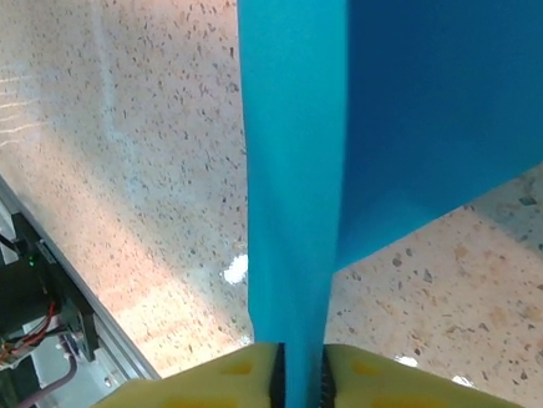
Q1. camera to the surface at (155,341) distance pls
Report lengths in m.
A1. 0.325

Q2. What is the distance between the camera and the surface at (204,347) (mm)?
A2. 262

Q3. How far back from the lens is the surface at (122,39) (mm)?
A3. 223

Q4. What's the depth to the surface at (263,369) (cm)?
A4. 7.7

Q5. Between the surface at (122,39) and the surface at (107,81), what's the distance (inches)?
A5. 1.4

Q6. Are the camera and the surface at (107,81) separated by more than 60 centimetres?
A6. nope

